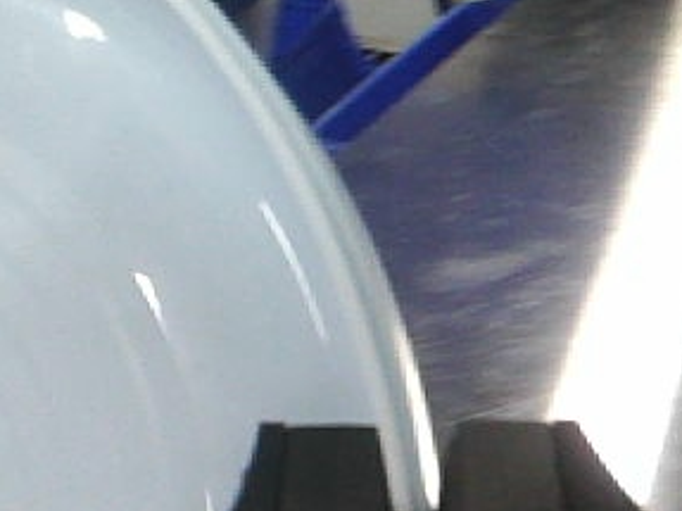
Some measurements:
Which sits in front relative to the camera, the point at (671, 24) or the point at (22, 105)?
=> the point at (22, 105)
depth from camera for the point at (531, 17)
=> 0.758 m
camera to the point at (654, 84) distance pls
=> 0.635 m
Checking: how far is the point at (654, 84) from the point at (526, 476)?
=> 0.569 m
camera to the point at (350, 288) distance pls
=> 0.115 m
